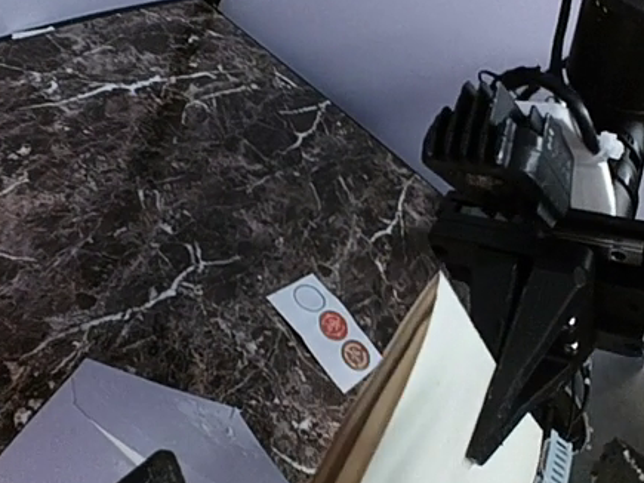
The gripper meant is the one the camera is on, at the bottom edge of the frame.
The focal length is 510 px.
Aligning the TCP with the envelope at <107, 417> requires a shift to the left.
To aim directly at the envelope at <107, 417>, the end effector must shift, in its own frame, down.
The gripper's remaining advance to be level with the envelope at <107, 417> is 15.3 cm.
